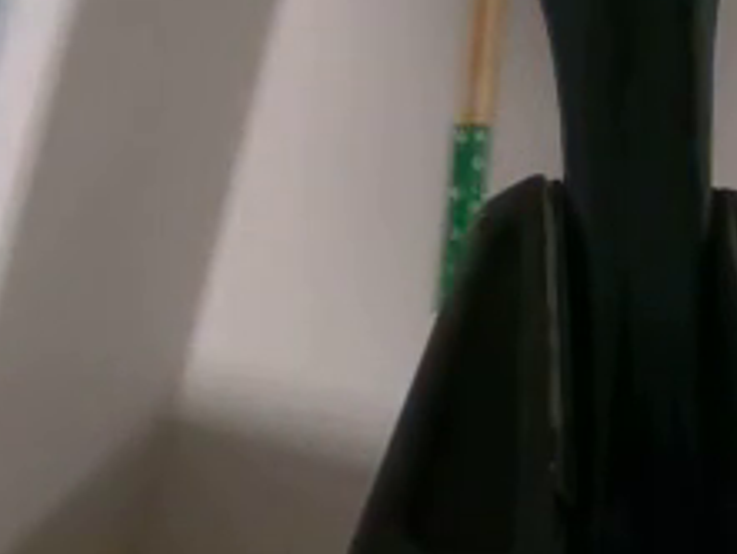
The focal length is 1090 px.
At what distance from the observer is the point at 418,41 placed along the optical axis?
1.386 ft

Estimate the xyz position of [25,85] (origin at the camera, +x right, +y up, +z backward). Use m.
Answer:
(-0.088, 0.051, -0.305)

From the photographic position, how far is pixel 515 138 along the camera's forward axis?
413 millimetres

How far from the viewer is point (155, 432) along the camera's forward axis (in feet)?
1.367

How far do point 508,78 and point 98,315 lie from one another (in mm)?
172

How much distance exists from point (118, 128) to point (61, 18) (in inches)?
1.78

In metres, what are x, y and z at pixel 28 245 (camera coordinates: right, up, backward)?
(-0.090, 0.009, -0.315)

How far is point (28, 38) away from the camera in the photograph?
305 mm

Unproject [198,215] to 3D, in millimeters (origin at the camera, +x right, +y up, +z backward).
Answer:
(-59, 23, -408)

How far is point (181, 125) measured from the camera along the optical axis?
1.248 ft

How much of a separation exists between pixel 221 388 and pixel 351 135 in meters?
0.109

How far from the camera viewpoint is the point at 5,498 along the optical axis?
1.091 ft

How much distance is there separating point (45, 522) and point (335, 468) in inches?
4.28

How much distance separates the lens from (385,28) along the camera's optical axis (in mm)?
425

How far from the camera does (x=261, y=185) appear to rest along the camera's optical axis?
432mm

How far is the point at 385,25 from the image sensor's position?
0.425m
